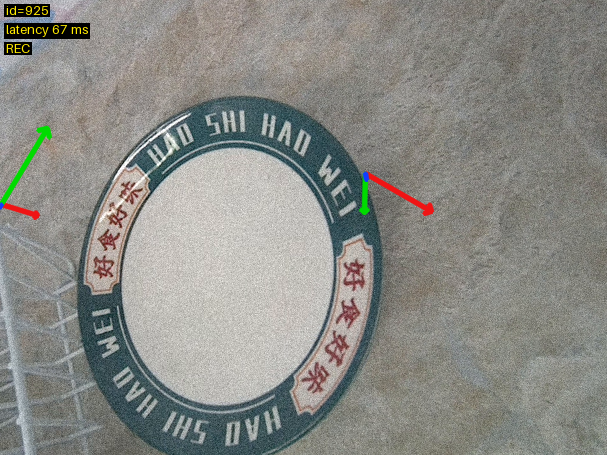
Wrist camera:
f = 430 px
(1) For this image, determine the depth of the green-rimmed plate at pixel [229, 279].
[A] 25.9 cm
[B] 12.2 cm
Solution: A
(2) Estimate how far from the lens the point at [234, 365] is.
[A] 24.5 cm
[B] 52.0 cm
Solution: A
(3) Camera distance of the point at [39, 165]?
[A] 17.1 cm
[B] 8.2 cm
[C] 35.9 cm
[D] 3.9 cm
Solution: C
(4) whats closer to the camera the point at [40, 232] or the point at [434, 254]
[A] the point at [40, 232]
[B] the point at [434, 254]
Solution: B
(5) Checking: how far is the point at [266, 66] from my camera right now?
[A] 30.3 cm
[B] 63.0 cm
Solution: A
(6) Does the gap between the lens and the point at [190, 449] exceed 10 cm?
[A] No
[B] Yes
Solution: B
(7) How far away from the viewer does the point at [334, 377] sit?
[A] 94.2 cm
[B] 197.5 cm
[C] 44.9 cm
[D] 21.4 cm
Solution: D
